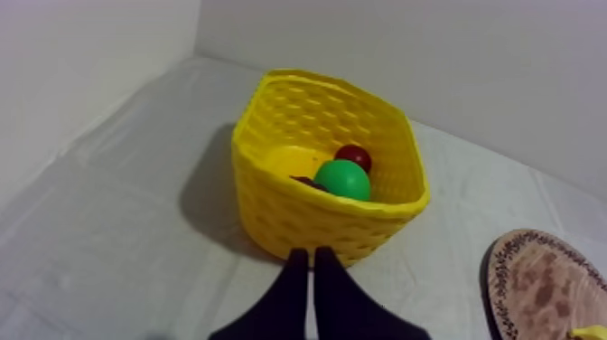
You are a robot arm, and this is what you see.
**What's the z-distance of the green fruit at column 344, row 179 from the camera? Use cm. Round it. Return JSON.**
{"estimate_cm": 34}

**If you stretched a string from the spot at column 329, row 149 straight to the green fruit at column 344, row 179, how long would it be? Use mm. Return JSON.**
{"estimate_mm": 104}

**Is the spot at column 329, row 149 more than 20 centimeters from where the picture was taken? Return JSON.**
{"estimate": true}

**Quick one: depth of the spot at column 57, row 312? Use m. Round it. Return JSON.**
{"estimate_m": 0.21}

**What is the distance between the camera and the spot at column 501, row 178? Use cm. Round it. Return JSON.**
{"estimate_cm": 46}

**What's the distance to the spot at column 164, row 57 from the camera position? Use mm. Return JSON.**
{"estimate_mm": 544}

